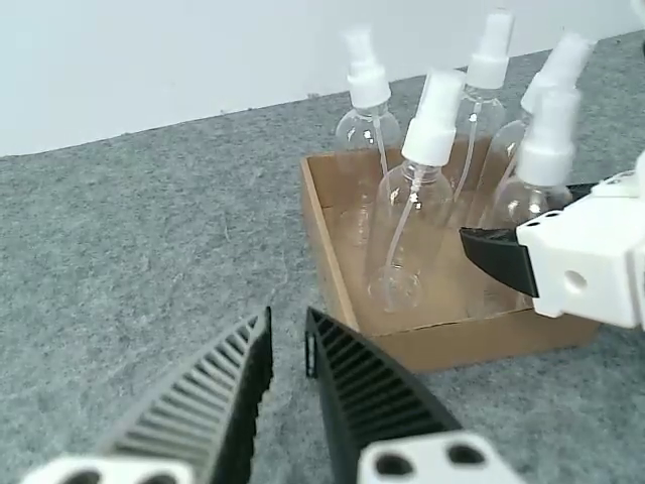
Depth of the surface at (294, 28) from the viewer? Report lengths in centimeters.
Maybe 48.7 cm.
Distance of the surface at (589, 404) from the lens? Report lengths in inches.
I'd say 8.9 in.
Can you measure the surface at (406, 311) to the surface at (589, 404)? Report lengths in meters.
Looks like 0.108 m.
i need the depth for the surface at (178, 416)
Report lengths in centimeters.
8.6 cm.
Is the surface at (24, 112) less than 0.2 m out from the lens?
no
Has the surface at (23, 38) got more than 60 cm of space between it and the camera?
no
